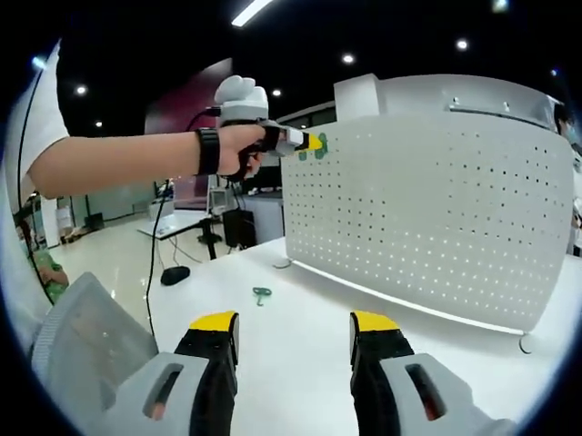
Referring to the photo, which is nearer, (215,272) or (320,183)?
(320,183)

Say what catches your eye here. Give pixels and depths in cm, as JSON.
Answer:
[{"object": "bench", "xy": [300, 354], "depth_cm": 24.6}]

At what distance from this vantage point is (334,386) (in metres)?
0.18

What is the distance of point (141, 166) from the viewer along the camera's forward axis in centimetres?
14.8

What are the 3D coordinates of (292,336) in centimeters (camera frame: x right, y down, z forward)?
(-0.2, 19.0, 28.6)

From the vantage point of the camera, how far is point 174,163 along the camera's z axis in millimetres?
170

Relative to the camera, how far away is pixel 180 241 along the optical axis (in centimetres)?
321.3

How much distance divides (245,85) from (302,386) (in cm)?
41.1

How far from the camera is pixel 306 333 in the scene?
0.29 metres

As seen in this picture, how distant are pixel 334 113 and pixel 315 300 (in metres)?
3.90

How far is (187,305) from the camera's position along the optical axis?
0.36 meters

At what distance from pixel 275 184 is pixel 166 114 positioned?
2559 mm

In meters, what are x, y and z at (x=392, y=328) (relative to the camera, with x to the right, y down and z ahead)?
(0.050, 0.053, 0.078)

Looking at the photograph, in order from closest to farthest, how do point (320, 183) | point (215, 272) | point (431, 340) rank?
point (431, 340) → point (320, 183) → point (215, 272)

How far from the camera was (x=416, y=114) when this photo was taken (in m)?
0.24

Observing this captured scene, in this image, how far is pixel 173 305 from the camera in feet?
1.15

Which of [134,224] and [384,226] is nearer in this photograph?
[384,226]

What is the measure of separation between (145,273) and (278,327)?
8.422 feet
